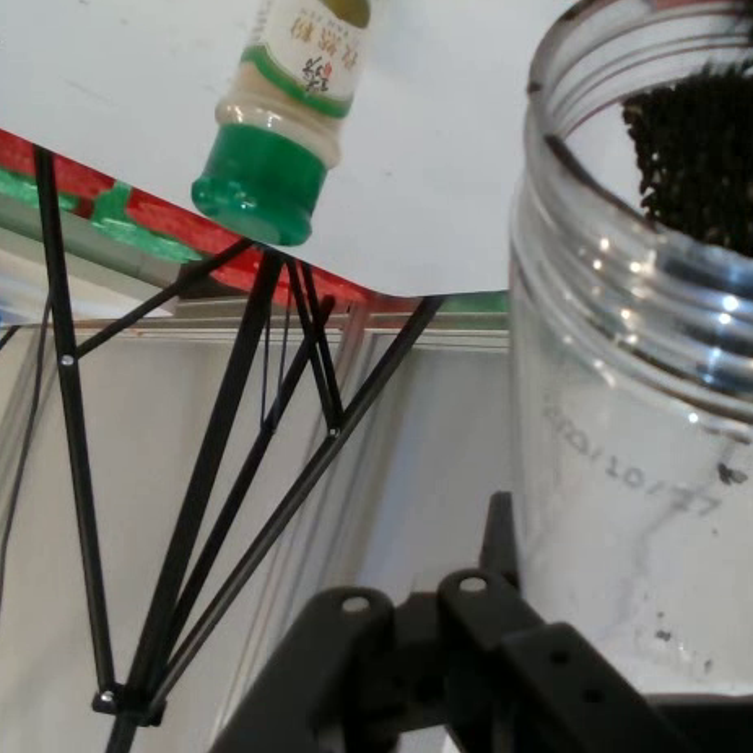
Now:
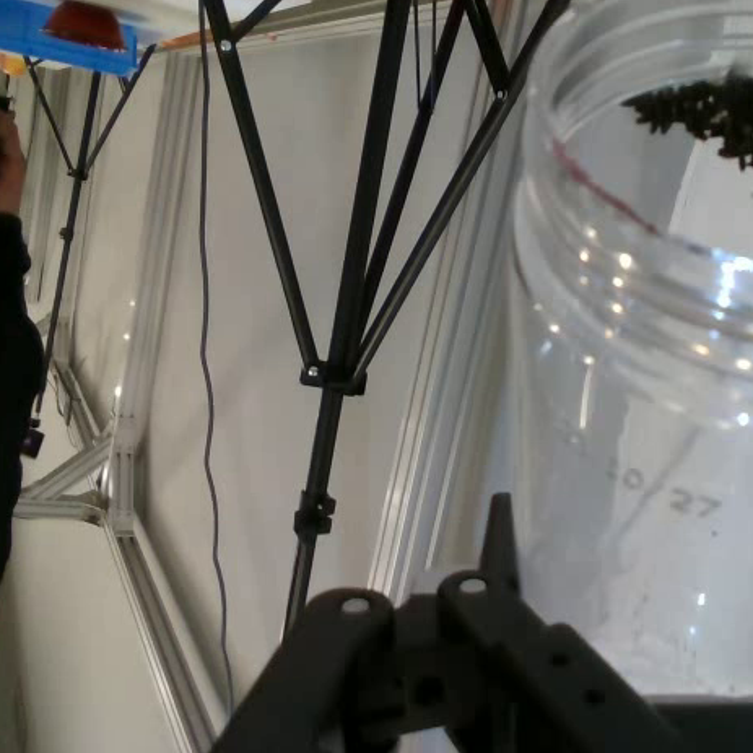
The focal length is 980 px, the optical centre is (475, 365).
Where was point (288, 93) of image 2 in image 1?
[144, 387]
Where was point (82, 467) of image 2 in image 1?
out of view
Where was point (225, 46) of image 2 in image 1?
[66, 360]
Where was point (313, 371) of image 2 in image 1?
[107, 696]
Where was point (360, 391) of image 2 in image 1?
[156, 720]
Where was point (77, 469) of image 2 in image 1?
out of view
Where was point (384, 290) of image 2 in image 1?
[203, 604]
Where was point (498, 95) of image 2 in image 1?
[331, 432]
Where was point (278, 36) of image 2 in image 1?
[143, 334]
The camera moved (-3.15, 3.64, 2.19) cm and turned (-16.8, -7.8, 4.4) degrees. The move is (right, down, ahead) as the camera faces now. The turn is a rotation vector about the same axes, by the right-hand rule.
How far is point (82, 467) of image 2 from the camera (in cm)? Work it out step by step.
Match in image 1: out of view, so can't triangulate
Depth by eye ~ 359.9 cm
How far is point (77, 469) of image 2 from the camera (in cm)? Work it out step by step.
Match in image 1: out of view, so can't triangulate
Depth by eye ~ 362.5 cm
